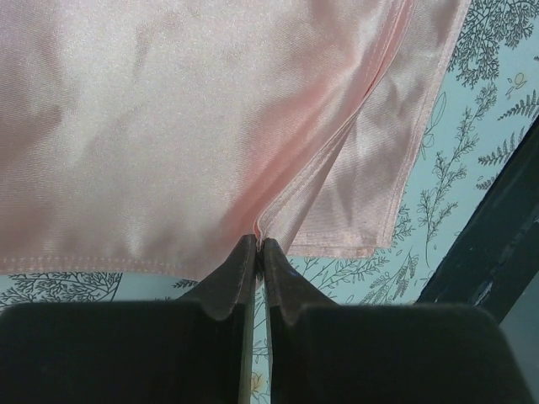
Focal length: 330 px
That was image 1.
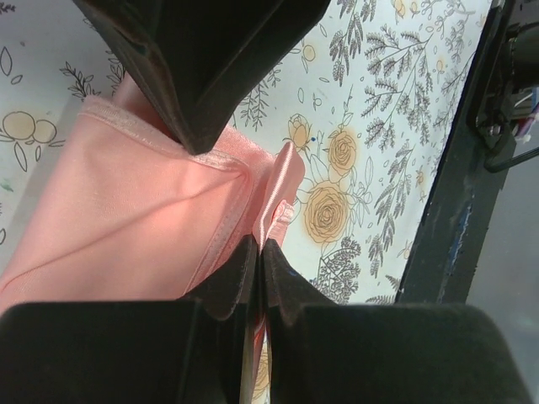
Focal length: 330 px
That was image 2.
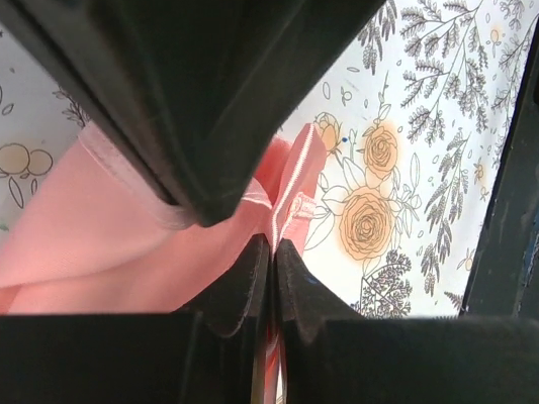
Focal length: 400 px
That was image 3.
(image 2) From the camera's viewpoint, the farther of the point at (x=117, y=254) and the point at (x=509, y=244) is the point at (x=509, y=244).
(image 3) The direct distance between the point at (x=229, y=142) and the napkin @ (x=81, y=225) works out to 8 cm.
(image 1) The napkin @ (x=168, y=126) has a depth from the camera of 14 cm.
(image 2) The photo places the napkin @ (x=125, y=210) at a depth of 13 cm.
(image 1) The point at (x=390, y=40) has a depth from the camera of 16 cm.
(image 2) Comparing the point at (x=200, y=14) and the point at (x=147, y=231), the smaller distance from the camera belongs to the point at (x=200, y=14).
